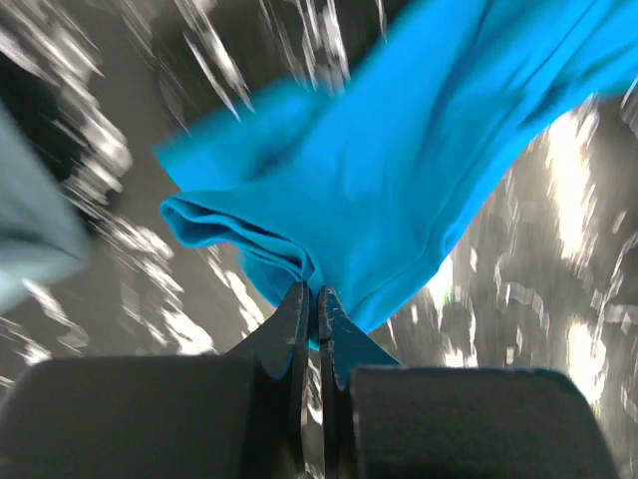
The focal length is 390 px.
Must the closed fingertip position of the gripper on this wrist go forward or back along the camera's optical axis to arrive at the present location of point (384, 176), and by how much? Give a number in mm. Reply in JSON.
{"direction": "forward", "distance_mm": 99}

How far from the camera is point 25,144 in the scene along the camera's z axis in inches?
9.60

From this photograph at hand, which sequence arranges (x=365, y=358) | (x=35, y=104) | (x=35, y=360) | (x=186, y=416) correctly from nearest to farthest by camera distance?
(x=186, y=416)
(x=365, y=358)
(x=35, y=104)
(x=35, y=360)

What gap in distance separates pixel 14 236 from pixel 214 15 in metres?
0.177

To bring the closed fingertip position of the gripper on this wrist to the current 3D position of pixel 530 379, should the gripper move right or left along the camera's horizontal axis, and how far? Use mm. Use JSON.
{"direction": "right", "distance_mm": 20}

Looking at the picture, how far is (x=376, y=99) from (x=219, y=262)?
15.5 cm

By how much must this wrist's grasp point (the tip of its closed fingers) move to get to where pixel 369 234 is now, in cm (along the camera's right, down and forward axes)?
(3.3, -2.5, 9.6)

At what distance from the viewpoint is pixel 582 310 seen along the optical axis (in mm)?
300

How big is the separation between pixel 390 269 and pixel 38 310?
0.881 ft

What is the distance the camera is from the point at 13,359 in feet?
1.024

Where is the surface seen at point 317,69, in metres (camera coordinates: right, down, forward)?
(-0.002, -0.106, 0.237)

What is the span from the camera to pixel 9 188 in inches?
9.21

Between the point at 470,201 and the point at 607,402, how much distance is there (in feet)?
0.797

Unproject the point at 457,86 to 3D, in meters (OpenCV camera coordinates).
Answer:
(0.082, -0.094, 0.231)

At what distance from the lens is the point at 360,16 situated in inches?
8.91

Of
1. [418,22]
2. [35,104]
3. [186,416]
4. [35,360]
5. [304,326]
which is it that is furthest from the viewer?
[35,360]

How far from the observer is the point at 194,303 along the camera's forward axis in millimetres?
295

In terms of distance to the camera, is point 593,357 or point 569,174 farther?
point 593,357

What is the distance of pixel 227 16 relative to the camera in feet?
0.741

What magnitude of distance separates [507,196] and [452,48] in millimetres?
105

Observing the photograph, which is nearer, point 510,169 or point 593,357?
point 510,169

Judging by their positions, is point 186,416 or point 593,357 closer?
point 186,416

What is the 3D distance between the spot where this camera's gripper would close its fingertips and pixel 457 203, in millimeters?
137

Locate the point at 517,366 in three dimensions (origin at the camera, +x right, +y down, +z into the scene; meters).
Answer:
(0.163, 0.102, 0.318)

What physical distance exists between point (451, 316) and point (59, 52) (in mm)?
318

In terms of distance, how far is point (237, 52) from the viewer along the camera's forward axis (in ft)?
0.763

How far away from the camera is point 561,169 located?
0.260m
